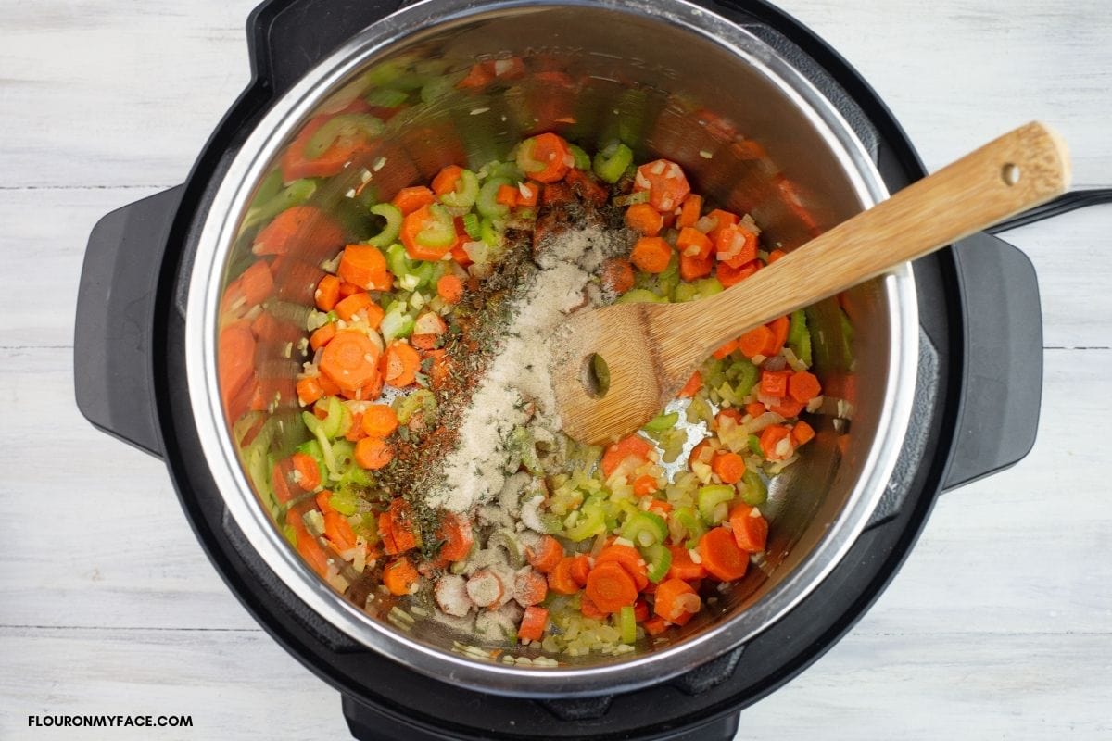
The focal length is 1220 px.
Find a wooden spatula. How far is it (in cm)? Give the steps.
Location: (791, 282)
Edge pixels: (556, 397), (1063, 144)
Size in pixels = √((1063 - 556)² + (397 - 144)²) = 567 px
True size ≈ 18.0 cm
Distance from the camera = focal length × true size / size in pixels = 1220 × 18.0 / 567 = 38.7 cm
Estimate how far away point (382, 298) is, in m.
0.48
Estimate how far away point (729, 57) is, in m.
0.40
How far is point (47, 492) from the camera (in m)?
0.52
